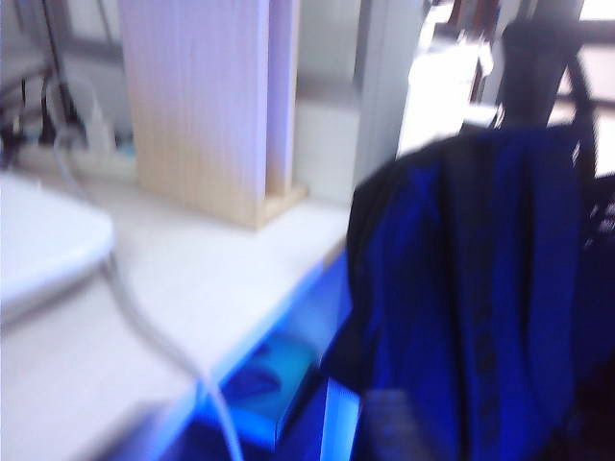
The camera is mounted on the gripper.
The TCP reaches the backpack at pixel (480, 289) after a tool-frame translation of 15.8 centimeters to the right, 16.2 centimeters down and 26.3 centimeters forward.
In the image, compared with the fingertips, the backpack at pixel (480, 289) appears higher.
